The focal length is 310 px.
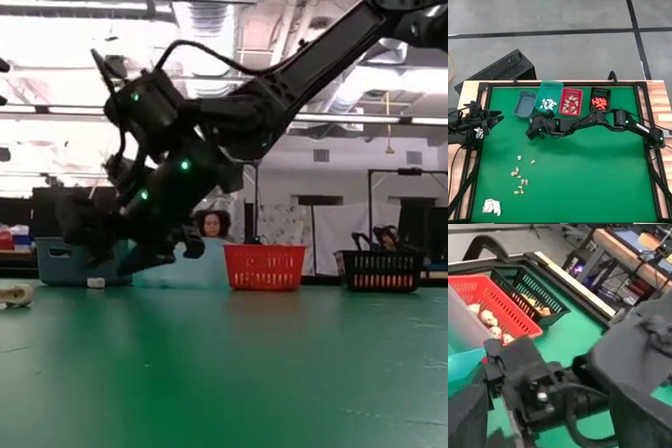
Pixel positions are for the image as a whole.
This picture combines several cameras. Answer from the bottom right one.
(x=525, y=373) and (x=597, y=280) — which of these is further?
(x=597, y=280)

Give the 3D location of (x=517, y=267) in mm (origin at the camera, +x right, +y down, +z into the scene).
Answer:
(-95, -150, 679)

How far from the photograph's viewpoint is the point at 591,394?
0.963ft

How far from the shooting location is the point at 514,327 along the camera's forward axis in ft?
1.695

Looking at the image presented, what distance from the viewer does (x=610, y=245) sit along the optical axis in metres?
2.064

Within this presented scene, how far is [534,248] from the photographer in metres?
3.861

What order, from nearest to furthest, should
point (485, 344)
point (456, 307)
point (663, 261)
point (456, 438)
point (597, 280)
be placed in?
point (456, 438), point (485, 344), point (456, 307), point (663, 261), point (597, 280)

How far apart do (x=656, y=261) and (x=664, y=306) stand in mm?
1859

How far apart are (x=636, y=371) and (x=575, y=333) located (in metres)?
0.461

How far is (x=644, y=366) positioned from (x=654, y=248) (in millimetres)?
2407

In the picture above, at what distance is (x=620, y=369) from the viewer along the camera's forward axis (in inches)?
10.10

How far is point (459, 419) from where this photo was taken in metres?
0.074

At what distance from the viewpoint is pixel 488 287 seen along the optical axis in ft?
1.736

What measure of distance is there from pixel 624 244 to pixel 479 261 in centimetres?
163.2

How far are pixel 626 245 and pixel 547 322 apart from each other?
5.576 ft

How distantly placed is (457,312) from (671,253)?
216.8 centimetres

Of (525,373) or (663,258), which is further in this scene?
(663,258)

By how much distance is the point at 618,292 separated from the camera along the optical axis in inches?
136.48

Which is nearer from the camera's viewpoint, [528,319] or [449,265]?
[528,319]

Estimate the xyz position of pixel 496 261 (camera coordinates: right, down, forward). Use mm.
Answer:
(-153, -179, 732)

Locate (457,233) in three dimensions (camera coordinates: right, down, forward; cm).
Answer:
(-98.5, -98.5, 289.2)

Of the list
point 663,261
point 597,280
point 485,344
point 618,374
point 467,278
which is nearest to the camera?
point 618,374

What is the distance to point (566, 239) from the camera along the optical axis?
5022 millimetres
